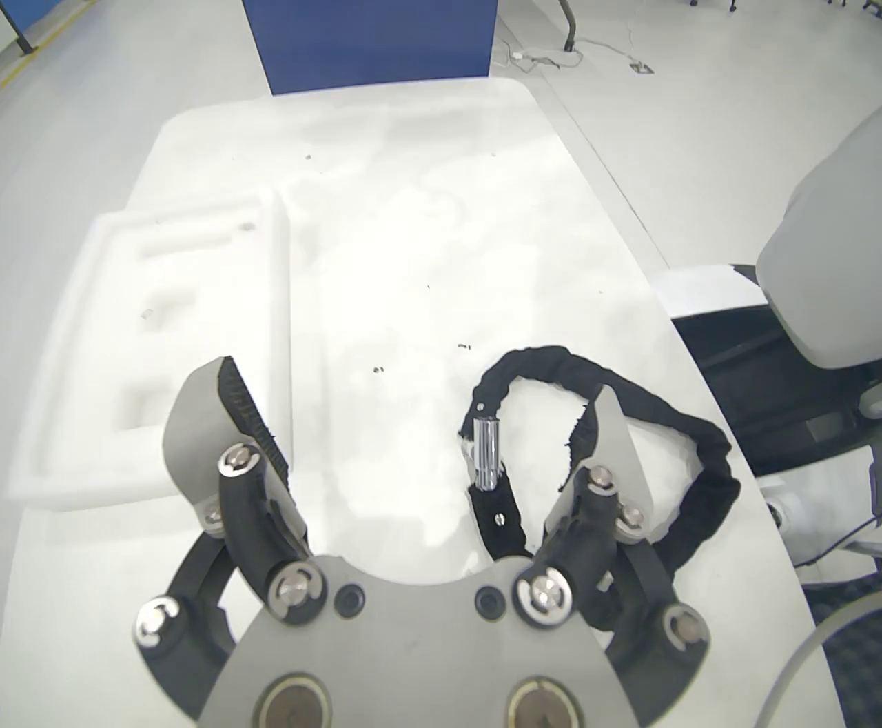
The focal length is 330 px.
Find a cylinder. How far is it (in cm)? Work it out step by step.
Location: (488, 453)
Opposite edges: (486, 418), (486, 490)
Size in the image = 490 - 418 = 72 px
Physical size: about 4.9 cm
Depth = focal length * physical size / size in the image = 330 * 4.9 / 72 = 22.5 cm
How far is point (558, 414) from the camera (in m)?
0.27
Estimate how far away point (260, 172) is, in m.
0.43
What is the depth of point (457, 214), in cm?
38.6
